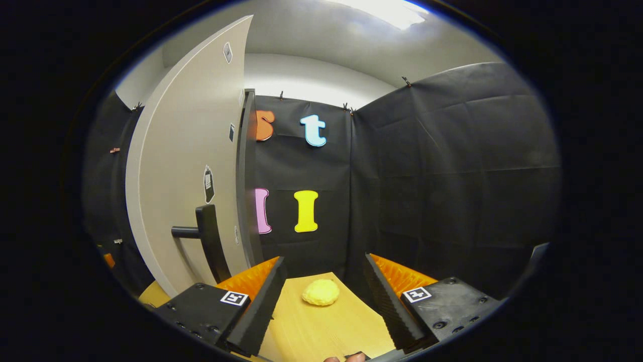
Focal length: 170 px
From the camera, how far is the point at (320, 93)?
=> 1.075 m
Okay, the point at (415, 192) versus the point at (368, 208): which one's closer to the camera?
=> The point at (415, 192)
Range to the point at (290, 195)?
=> 0.914 m
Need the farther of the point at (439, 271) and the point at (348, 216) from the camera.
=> The point at (348, 216)
